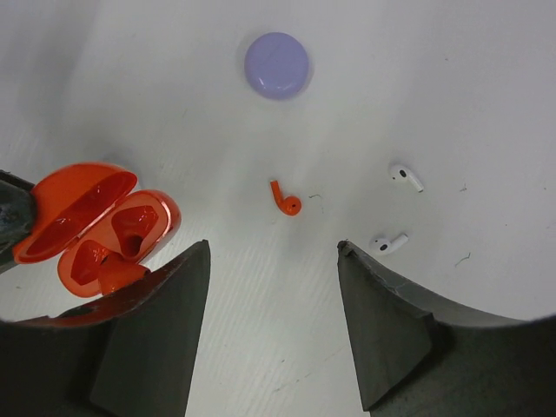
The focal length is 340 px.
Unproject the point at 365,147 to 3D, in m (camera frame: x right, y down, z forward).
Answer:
(0.071, -0.051, 0.275)

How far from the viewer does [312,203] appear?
10.79 inches

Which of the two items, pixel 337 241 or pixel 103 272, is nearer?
pixel 103 272

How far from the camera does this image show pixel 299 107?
27.2cm

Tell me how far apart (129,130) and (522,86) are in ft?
1.065

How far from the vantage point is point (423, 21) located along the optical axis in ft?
0.903

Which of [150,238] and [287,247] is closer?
[150,238]

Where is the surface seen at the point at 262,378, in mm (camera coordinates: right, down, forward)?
(-12, 138, 276)

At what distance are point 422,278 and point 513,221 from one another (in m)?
0.092

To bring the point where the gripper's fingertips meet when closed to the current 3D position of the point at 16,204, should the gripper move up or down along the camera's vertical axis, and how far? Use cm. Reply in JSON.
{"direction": "up", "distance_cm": 1.8}

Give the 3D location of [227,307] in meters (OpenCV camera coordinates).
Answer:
(-0.041, 0.078, 0.273)

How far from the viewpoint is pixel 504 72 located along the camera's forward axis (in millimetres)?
280

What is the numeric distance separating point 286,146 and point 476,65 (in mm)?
172

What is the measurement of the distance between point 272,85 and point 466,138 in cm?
16.7

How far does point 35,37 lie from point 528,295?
1.482 ft

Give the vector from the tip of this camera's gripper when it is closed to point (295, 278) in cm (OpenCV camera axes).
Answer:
(1.6, 3.9, 12.5)

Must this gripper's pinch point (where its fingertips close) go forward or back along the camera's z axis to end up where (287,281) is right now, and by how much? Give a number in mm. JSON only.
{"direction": "forward", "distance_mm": 125}

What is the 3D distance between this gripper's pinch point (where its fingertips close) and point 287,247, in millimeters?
125

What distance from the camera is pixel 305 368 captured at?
0.277 metres

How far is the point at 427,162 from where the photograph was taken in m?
0.278

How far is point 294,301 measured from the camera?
10.84 inches

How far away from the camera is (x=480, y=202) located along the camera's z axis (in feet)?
0.922

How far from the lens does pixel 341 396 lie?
0.279 meters

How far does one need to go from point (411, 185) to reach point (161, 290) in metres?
0.238

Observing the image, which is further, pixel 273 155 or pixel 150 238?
pixel 273 155
